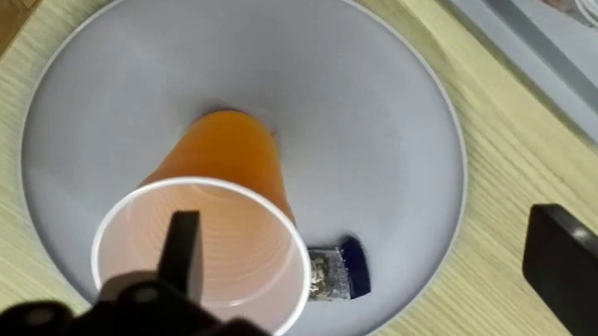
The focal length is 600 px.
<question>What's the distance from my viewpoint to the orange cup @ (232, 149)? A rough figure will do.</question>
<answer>roughly 0.28m</answer>
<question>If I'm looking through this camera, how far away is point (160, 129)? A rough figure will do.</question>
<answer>roughly 0.35m</answer>
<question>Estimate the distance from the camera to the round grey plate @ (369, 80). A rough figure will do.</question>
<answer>roughly 0.34m</answer>
